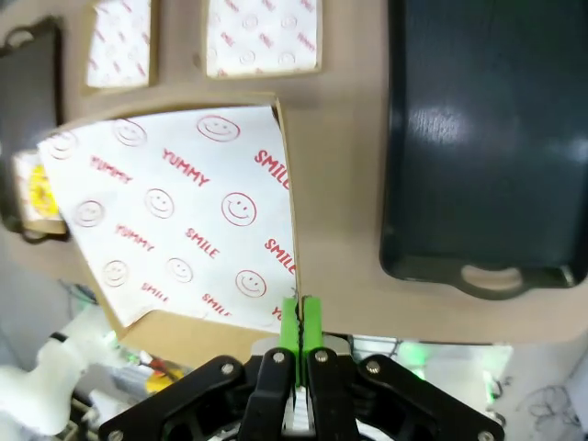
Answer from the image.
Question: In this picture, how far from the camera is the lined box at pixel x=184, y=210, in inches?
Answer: around 6.1 inches

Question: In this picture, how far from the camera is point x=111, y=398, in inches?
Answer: around 33.1 inches

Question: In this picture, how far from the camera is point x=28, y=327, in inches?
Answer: around 84.0 inches

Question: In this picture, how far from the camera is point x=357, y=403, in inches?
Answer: around 3.8 inches

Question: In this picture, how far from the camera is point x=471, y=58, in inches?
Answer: around 11.1 inches

